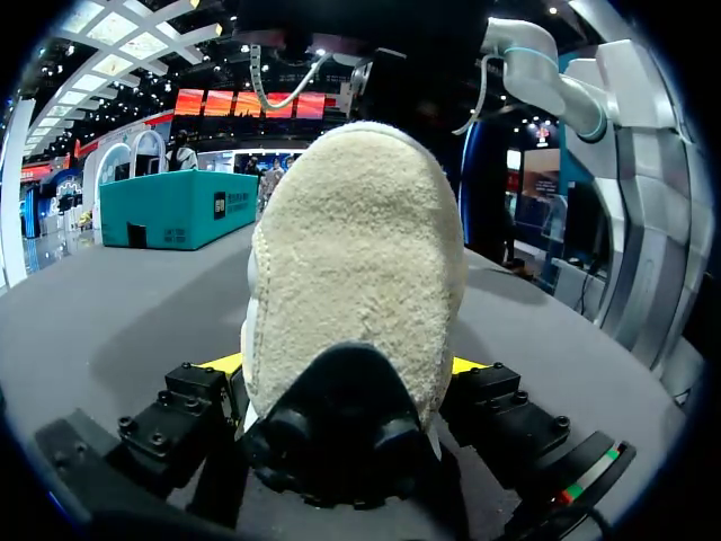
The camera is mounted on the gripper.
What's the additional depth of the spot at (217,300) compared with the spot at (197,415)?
Along the viewing axis, the spot at (217,300) lies beyond the spot at (197,415) by 160 millimeters.
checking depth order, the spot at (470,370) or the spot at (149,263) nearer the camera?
Looking at the spot at (470,370) and the spot at (149,263), the camera sits closer to the spot at (470,370).
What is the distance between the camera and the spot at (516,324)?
The range from the camera to the spot at (516,324) is 211 millimeters.
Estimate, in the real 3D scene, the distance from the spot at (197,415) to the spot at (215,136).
In the real scene, the spot at (197,415) and the spot at (215,136) are separated by 5765 millimeters, point to point.
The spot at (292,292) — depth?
From the viewpoint of this photo, the spot at (292,292) is 50 millimeters away.
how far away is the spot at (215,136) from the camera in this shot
In this image, the depth of the spot at (215,136) is roughly 4031 millimeters.
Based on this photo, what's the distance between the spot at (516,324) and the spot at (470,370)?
The spot at (516,324) and the spot at (470,370) are 190 millimeters apart.
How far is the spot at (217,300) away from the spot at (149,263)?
The actual distance between the spot at (217,300) and the spot at (149,263) is close to 201 millimeters.
